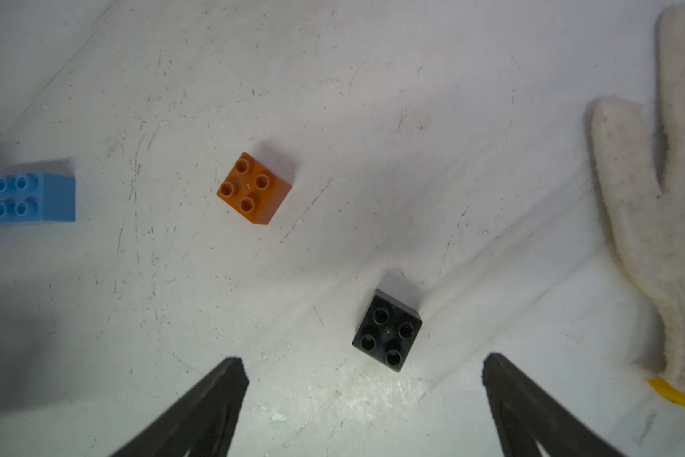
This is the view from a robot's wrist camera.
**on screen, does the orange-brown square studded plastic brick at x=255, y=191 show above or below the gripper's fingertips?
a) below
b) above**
b

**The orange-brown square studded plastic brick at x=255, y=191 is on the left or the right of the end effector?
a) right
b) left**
b

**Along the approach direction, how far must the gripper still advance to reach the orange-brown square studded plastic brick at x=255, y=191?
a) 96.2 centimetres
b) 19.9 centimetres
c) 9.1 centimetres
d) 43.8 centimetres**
c

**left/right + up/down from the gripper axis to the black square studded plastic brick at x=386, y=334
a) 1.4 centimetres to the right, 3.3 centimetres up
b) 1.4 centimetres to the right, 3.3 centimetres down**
b

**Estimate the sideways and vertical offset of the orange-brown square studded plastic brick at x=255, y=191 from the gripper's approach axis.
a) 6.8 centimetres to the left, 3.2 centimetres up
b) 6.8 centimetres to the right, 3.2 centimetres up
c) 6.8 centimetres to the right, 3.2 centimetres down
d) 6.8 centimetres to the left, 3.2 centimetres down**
a

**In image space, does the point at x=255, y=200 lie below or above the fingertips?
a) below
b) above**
b

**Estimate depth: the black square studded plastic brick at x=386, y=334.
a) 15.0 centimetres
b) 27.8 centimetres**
a

